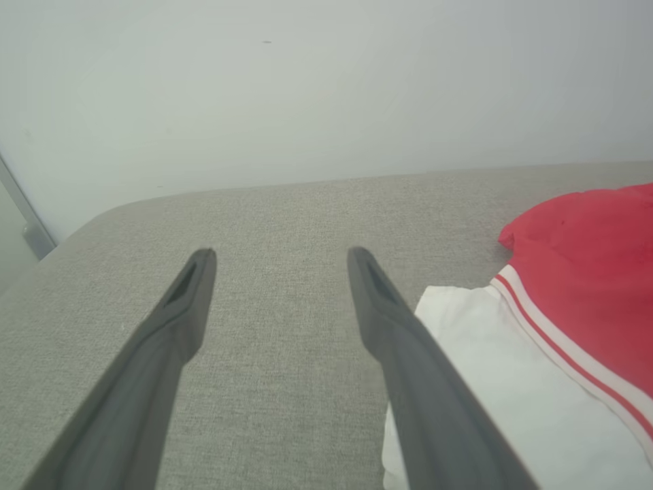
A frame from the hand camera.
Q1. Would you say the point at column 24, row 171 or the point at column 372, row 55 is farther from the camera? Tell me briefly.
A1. I'd go with the point at column 24, row 171.

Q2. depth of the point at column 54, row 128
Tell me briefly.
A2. 23.3 inches from the camera.

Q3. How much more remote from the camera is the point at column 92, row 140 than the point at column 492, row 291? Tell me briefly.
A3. Around 14.5 inches, I think.

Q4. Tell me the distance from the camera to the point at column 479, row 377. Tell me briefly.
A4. Roughly 7.7 inches from the viewpoint.

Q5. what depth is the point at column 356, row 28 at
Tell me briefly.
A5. Estimated at 19.4 inches.

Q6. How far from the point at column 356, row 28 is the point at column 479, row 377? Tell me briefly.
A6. Roughly 19.8 inches.

